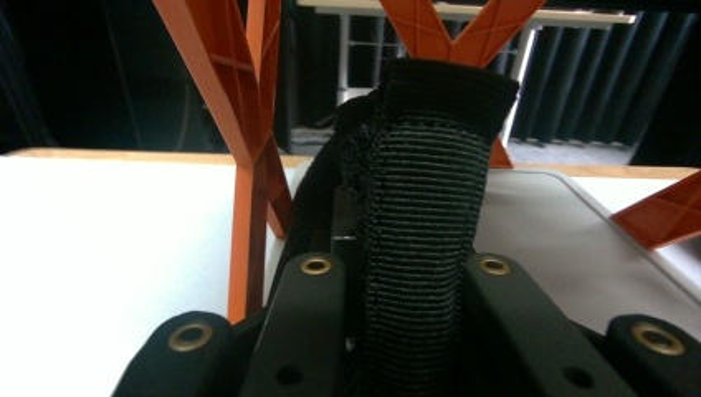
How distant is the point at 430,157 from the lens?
0.225 feet

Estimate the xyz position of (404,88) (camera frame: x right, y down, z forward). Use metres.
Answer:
(0.010, -0.021, 0.068)

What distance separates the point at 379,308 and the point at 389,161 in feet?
0.097

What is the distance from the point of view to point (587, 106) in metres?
2.071

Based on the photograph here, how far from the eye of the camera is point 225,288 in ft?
0.658

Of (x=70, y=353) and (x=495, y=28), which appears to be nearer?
(x=70, y=353)

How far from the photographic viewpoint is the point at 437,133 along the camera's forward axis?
0.069 metres

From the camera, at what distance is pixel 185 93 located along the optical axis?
3.952 feet

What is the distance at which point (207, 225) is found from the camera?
25.2 cm

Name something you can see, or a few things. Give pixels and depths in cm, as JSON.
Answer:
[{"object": "black knit shoe", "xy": [422, 191], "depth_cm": 6.9}, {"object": "orange cross-braces", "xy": [248, 149], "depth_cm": 11.4}]

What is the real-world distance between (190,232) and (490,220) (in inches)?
8.21

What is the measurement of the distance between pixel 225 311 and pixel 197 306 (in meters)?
0.016

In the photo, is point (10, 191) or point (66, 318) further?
point (10, 191)

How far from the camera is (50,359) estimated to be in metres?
0.159

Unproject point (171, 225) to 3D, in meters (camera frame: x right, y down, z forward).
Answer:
(-0.126, 0.019, 0.250)

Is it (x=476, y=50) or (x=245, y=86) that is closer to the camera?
(x=245, y=86)

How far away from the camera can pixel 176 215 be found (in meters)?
0.261

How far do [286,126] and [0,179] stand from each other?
4.363 feet
